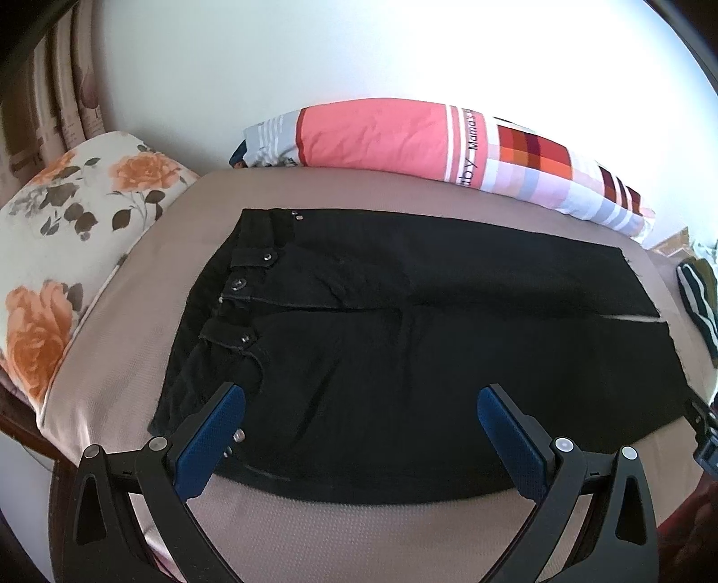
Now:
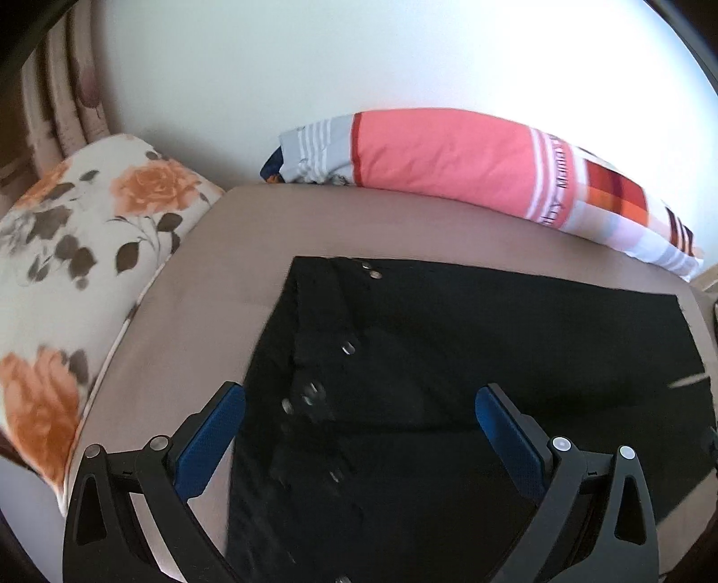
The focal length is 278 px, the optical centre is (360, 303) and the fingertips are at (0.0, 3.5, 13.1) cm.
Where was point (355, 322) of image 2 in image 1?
[276, 243]
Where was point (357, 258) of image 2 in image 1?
[289, 209]
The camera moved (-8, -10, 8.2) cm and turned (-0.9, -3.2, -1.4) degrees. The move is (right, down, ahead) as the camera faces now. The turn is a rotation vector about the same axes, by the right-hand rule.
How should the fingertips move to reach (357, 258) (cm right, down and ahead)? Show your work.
Same point in image 1: (289, 209)
Lens distortion: too large to triangulate
Depth ≈ 32.3 cm
Right of the camera = (x - centre x) · depth / focal length = (357 - 360) · 32.3 / 278 = -0.3 cm
Down from the camera = (y - centre y) · depth / focal length = (258 - 303) · 32.3 / 278 = -5.2 cm
From the fingertips = (right, down, depth) - fingertips = (-0.3, -5.2, 32.3) - (0.0, 3.5, 13.1) = (-0.3, -8.7, 19.2) cm
Between the fingers? no
